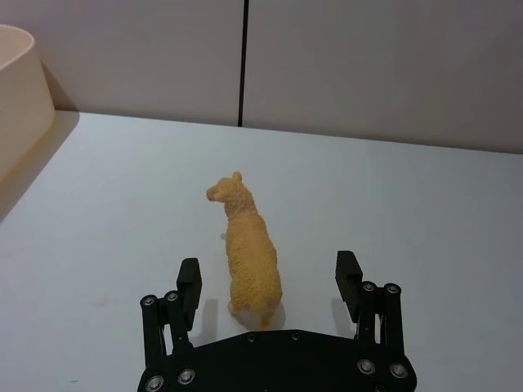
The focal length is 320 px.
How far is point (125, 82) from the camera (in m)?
0.325
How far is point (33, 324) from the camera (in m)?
0.187
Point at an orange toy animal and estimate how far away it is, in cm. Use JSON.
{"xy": [249, 248], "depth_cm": 17.4}
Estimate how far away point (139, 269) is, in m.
0.219
